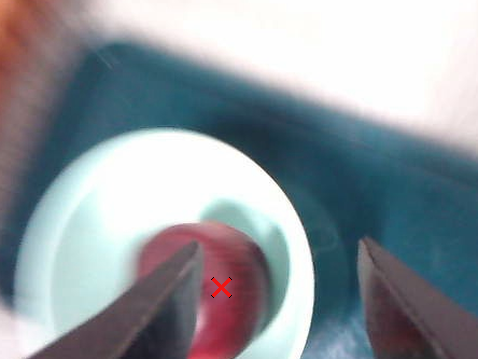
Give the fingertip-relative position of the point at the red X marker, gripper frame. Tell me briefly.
Shift 2.4 cm left, 5.4 cm down and 5.6 cm forward.
